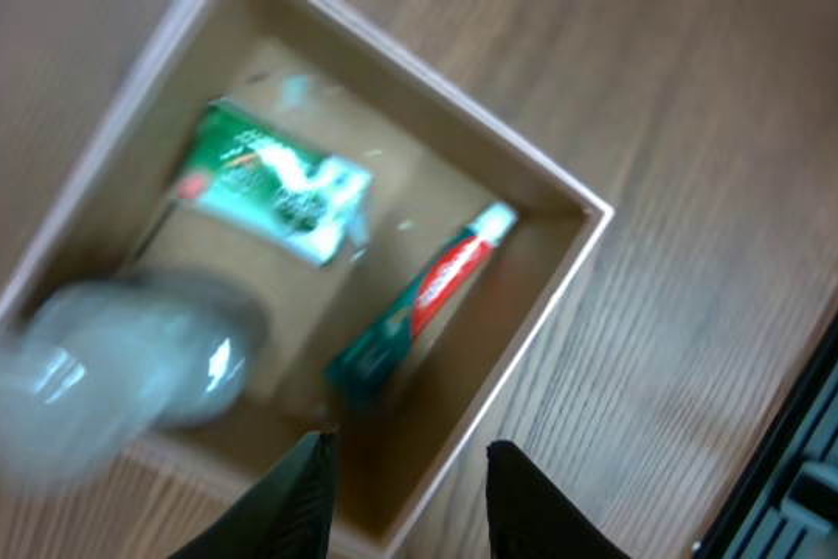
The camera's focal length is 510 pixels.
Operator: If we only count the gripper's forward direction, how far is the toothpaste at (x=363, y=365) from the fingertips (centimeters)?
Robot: Approximately 18.1 cm.
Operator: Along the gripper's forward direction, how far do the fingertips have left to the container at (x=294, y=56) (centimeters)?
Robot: Approximately 23.6 cm.
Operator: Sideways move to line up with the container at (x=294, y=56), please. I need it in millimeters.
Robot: Best guess: 63 mm left.
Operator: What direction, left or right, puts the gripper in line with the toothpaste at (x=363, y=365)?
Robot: The answer is left.
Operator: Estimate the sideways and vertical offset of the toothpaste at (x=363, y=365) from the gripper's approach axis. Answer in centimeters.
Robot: Move 2.6 cm left and 10.8 cm down.
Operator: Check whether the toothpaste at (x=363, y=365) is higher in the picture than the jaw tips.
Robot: Yes.
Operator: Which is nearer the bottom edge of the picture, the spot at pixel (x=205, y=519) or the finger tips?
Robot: The spot at pixel (x=205, y=519) is nearer the bottom of the picture than the finger tips.
